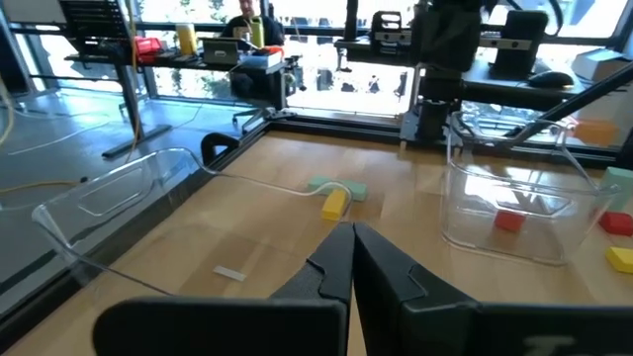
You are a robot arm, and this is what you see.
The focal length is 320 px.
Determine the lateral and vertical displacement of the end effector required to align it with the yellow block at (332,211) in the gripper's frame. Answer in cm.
0.8 centimeters right / 14.3 centimeters down
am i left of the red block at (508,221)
Yes
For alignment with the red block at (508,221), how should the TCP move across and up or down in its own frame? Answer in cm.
23.2 centimeters right / 13.2 centimeters down
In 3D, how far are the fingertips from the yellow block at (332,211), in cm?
About 35.2 centimeters
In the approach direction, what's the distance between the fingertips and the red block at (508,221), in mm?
About 271 millimeters
